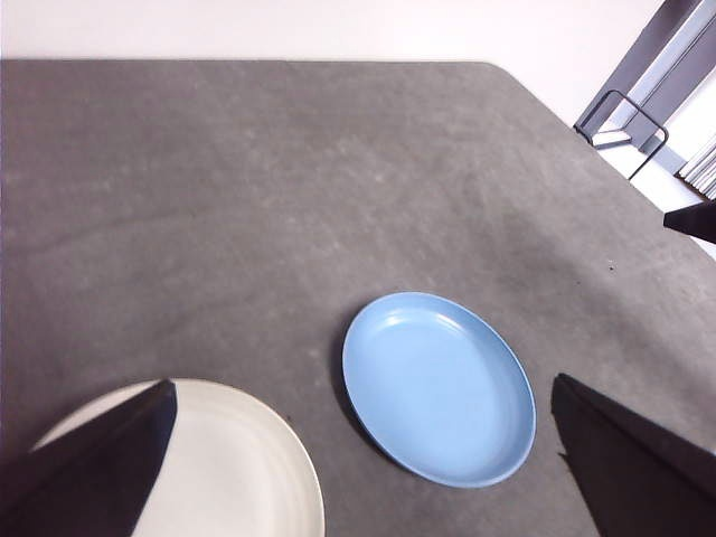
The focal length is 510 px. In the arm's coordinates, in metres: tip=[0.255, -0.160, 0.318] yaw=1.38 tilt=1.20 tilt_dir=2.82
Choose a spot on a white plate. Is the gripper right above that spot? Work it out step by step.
White plate: pixel (237, 474)
Where the gripper would land: below the image
Offset right in the image ≈ -0.012 m
Offset up in the image ≈ 0.105 m
Image right, in the arm's axes = (cos(yaw), sin(yaw)) = (cos(1.38), sin(1.38)) = (0.190, 0.982)
Image up, in the arm's axes = (-sin(yaw), cos(yaw)) = (-0.982, 0.190)
Move = offset right · image right + offset up · image up = -0.012 · (0.190, 0.982) + 0.105 · (-0.982, 0.190) = (-0.105, 0.008) m
Goal = tip + move = (0.255, -0.160) + (-0.105, 0.008) = (0.150, -0.152) m
Length of the move = √((-0.105)² + 0.008²) = 0.105 m
Lined up (within 0.02 m)? 0.105 ≥ 0.02, so no
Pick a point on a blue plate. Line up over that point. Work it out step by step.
Blue plate: pixel (441, 394)
Where the gripper would land: below the image
Offset right in the image ≈ 0.164 m
Offset up in the image ≈ 0.206 m
Image right, in the arm's axes = (cos(yaw), sin(yaw)) = (cos(1.38), sin(1.38)) = (0.190, 0.982)
Image up, in the arm's axes = (-sin(yaw), cos(yaw)) = (-0.982, 0.190)
Move = offset right · image right + offset up · image up = 0.164 · (0.190, 0.982) + 0.206 · (-0.982, 0.190) = (-0.171, 0.200) m
Goal = tip + move = (0.255, -0.160) + (-0.171, 0.200) = (0.084, 0.040) m
Length of the move = √((-0.171)² + 0.200²) = 0.263 m
Lined up before the move (within 0.02 m)? 0.263 ≥ 0.02, so no
